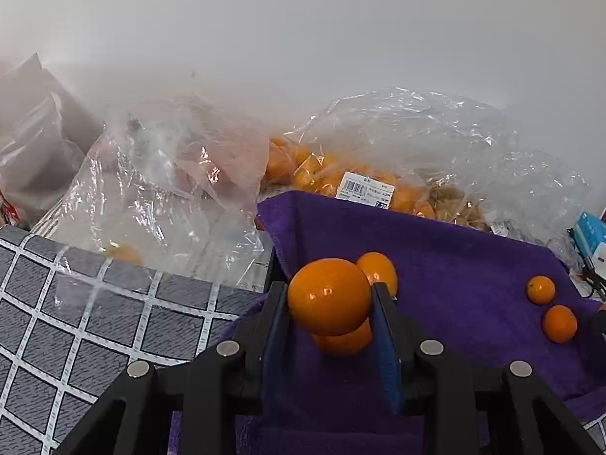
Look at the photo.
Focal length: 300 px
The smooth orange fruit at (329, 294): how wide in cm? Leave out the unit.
3.0

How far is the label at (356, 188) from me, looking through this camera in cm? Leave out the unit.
32.3

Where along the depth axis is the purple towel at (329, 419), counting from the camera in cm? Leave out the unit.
14.1

